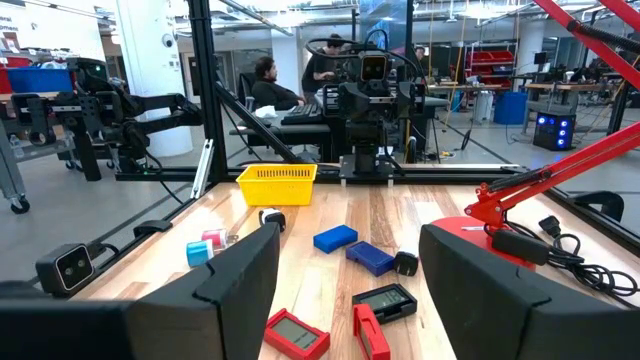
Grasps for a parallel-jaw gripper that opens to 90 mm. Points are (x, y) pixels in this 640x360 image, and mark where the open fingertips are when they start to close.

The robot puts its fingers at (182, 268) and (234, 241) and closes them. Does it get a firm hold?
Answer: Yes

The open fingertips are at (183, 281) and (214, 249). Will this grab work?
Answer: No

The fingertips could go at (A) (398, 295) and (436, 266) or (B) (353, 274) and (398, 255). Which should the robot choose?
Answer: B

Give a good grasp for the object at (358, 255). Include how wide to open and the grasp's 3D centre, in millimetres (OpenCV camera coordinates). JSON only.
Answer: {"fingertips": [[353, 276], [388, 250]], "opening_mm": 82, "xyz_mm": [69, 108, 440]}

